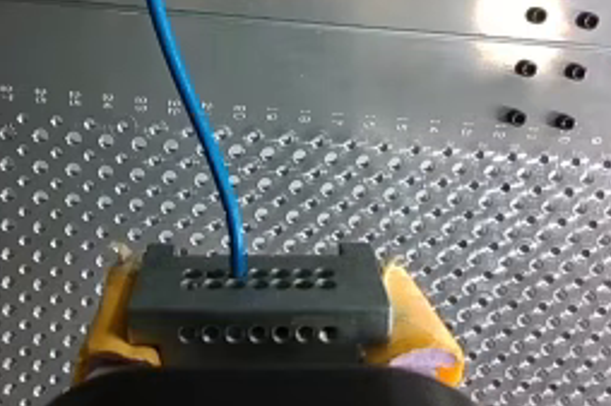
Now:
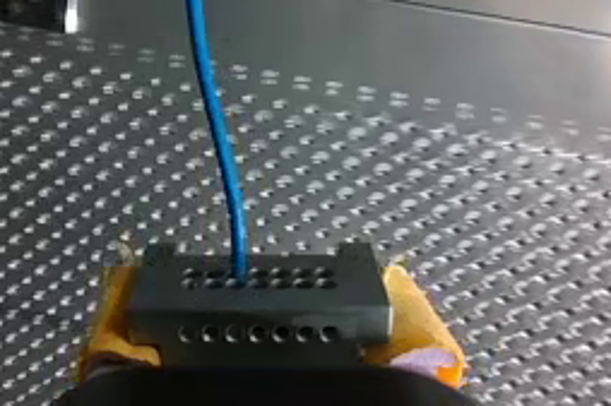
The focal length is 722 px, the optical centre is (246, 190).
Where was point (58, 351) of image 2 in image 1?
out of view
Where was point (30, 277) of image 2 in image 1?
out of view
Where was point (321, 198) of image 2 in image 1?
[113, 215]
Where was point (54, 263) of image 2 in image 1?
out of view
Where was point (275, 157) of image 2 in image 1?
[60, 179]
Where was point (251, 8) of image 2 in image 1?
[11, 28]
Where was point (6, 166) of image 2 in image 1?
out of view
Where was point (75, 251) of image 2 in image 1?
out of view
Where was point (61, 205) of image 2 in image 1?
out of view
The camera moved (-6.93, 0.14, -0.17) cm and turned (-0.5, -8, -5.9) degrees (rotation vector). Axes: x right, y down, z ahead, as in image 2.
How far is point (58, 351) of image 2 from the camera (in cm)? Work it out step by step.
Match in image 1: out of view, so can't triangulate
Depth by eye ~ 53.5 cm
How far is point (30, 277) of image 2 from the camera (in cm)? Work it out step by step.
Match in image 1: out of view, so can't triangulate
Depth by eye ~ 51.9 cm
